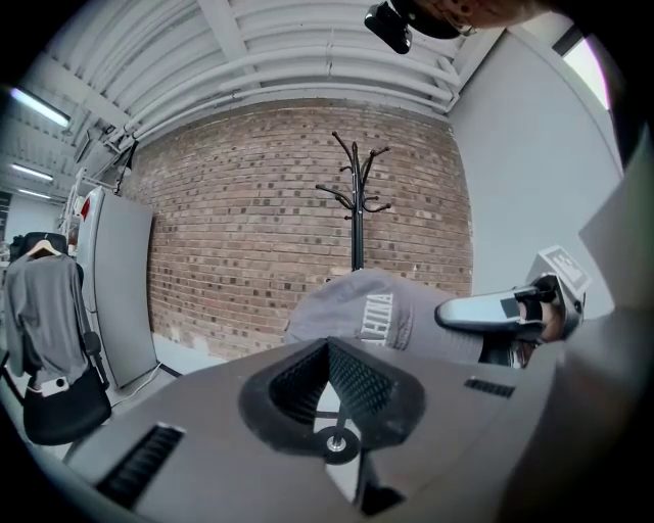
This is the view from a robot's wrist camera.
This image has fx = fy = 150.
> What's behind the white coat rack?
The coat rack is black; a brick wall's behind it.
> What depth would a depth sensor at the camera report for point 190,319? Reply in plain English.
About 95.0cm from the camera.
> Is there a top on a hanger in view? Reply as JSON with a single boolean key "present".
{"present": true}
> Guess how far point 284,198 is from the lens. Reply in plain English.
That's 97.2cm.
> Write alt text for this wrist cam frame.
Fisheye view of a room with a cap being held near a gripper, a coat rack by a brick wall and clothing hanging on a chair at left.
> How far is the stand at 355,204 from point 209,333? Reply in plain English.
I'd say 132.7cm.
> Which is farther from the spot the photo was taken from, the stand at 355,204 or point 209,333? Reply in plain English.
Point 209,333, by depth.
